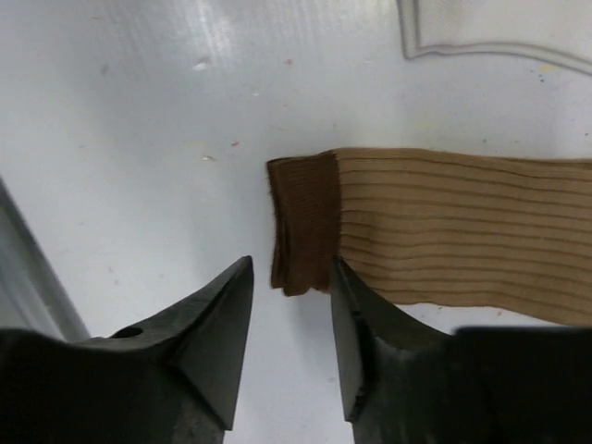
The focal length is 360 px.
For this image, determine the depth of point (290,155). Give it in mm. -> 168 millimeters
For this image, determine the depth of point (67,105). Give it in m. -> 0.167 meters
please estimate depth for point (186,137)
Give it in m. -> 0.168 meters
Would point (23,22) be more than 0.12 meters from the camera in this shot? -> Yep
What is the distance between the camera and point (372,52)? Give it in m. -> 0.149 meters
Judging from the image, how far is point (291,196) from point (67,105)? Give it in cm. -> 11.6 centimeters
